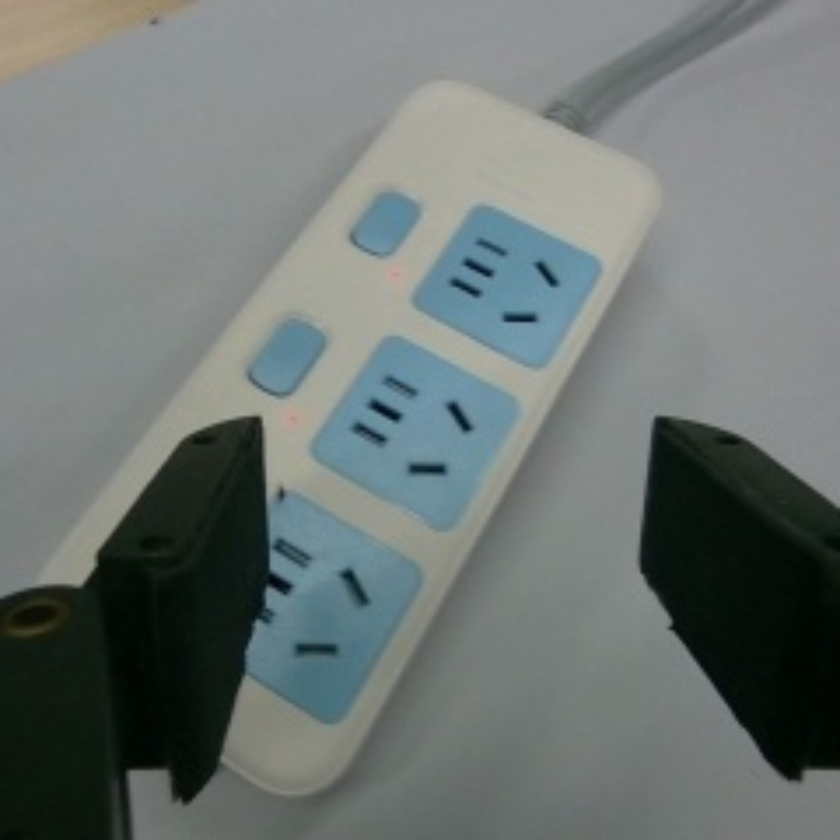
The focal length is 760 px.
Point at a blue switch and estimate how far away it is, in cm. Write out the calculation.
Pixel: (288, 355)
Edge pixels: (265, 390), (309, 323)
Apparent span = sqrt((309 - 265)^2 + (390 - 323)^2) = 80 px
True span: about 1.8 cm
Depth = focal length * true span / apparent span = 760 * 1.8 / 80 = 17.1 cm
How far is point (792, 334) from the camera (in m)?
0.20
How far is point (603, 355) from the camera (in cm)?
20.2
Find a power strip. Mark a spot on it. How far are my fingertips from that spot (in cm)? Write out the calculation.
Where the fingertips would meet: at (464, 463), depth: about 11.2 cm
Power strip: at (397, 351), depth: about 16.7 cm
Forward = object depth - fingertip depth = 16.7 - 11.2 = 5.5 cm
Right of the fingertips: about -1.0 cm
Down from the fingertips: about -2.1 cm
Straight-line distance = sqrt(forward^2 + right^2 + down^2) = sqrt(5.5^2 + (-1.0)^2 + (-2.1)^2) = 6.0 cm
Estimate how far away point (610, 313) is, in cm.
20.7
